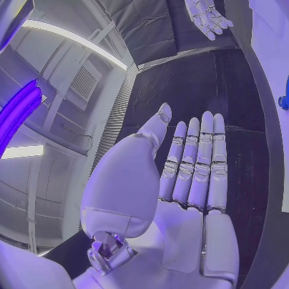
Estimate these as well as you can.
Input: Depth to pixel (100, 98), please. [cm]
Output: 188 cm
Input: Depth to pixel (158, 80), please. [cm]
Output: 105 cm
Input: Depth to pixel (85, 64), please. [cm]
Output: 145 cm
